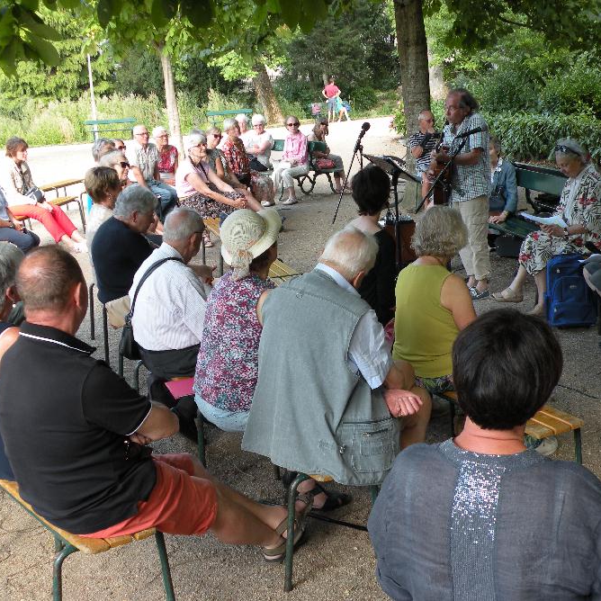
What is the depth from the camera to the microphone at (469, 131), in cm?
644.1
